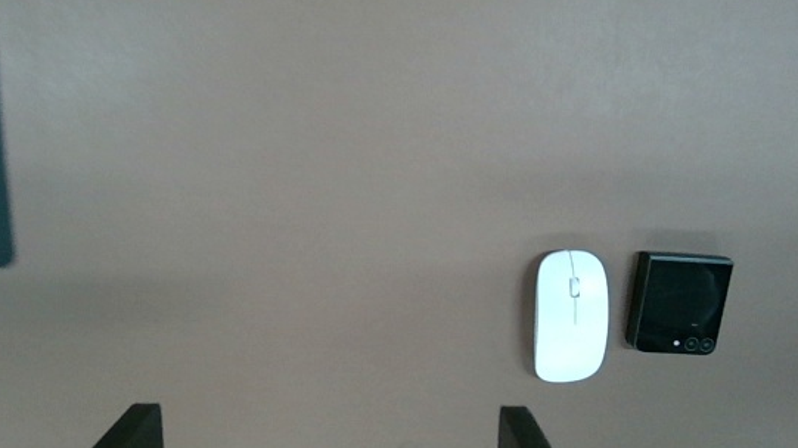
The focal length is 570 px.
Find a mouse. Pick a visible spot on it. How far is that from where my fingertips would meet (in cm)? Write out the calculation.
Where the fingertips would meet: at (330, 437), depth ~ 16.4 cm
Mouse: at (573, 280), depth ~ 44.7 cm
Forward = object depth - fingertip depth = 44.7 - 16.4 = 28.3 cm
Right of the fingertips ~ 17.2 cm
Down from the fingertips ~ -1.6 cm
Straight-line distance = sqrt(forward**2 + right**2 + down**2) = sqrt(28.3**2 + 17.2**2 + (-1.6)**2) = 33.2 cm
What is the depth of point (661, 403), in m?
0.493
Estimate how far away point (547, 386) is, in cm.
48.5
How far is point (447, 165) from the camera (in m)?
0.445
